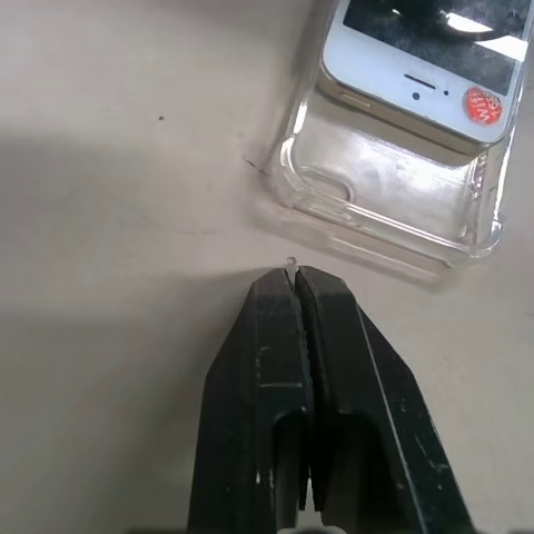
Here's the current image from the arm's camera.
Does the small red sticker at 484,108 measure narrower than 2.1 cm?
[a] No
[b] Yes

b

Imagine sliding the phone at 437,71 to where the small red sticker at 484,108 is: how far left/right, up/down and forward/back does it go, by the camera's axes?

Right by 1.3 cm, down by 0.9 cm, forward by 0.0 cm.

